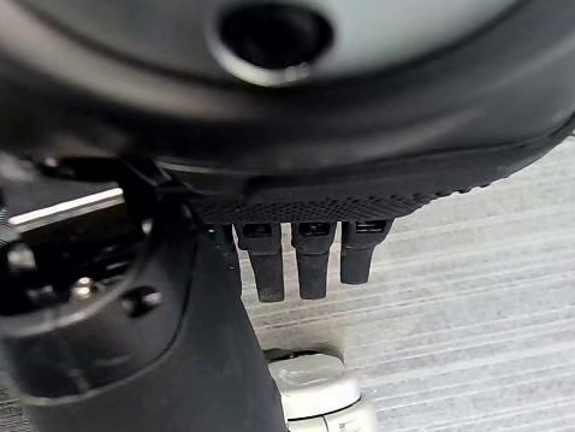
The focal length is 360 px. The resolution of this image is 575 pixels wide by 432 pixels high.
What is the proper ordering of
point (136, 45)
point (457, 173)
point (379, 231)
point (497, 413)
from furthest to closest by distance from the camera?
1. point (497, 413)
2. point (379, 231)
3. point (457, 173)
4. point (136, 45)

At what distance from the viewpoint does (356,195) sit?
2.83 inches

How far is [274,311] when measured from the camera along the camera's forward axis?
606mm

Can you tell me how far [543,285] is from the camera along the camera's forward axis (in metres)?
0.61

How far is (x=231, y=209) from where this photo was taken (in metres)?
0.07

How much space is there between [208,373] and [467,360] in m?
0.65

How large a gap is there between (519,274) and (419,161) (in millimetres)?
678

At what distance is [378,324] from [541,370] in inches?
11.43

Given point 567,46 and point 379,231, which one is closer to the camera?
point 567,46

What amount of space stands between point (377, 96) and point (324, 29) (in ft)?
0.04

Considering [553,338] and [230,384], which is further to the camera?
[553,338]

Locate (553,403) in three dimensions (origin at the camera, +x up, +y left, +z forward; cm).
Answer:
(-31.8, -45.3, 56.9)

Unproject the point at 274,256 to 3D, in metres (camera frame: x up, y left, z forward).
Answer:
(-0.017, 0.005, 0.144)

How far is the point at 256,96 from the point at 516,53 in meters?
0.04

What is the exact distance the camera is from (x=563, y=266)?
61.5 cm

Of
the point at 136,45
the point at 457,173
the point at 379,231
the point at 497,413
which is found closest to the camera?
the point at 136,45

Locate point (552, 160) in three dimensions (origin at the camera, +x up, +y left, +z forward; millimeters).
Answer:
(98, -477, 649)

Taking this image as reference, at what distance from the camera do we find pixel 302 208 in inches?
2.94

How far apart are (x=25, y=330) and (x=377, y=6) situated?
6.0 centimetres

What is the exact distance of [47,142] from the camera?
2.10 inches

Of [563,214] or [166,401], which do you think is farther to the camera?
[563,214]

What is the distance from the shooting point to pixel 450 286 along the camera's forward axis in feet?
2.00

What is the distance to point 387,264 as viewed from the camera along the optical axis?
24.33 inches
